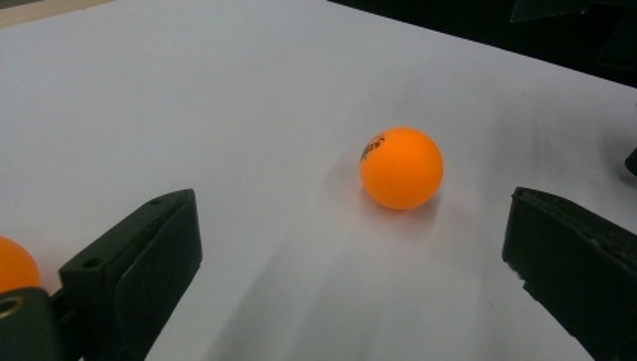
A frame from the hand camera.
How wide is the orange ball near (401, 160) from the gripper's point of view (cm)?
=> 3.8 centimeters
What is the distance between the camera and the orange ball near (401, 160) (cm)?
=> 14.5 centimeters
